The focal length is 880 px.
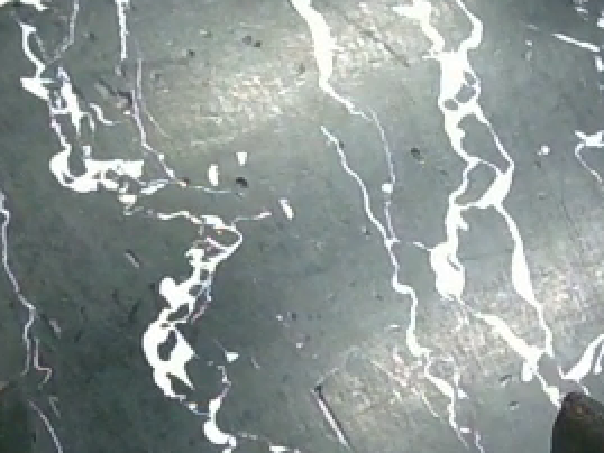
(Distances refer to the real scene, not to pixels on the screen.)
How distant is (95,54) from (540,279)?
0.180 metres

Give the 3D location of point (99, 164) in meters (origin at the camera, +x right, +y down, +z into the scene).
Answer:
(-0.070, -0.021, 0.310)

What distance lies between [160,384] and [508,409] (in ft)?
0.427

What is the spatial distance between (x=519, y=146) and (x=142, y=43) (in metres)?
0.141

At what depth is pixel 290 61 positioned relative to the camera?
0.318 m

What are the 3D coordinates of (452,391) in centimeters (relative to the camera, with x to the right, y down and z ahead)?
(5.6, 6.2, 32.6)

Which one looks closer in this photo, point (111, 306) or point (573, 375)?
point (111, 306)

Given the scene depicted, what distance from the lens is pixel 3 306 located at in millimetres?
305

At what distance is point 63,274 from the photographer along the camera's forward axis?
308 mm

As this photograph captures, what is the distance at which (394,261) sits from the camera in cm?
32.3

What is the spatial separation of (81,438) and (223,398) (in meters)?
0.052

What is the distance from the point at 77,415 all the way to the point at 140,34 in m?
0.136

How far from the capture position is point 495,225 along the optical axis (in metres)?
0.327

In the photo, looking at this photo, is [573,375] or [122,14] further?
[573,375]

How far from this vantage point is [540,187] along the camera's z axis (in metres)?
0.329

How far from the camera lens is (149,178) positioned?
31.2cm

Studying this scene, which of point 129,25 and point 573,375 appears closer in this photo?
point 129,25

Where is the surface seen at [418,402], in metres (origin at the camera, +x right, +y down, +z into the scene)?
(0.043, 0.066, 0.324)

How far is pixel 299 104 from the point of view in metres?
0.318

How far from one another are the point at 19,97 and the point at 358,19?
0.122 metres

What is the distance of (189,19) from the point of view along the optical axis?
0.313 metres
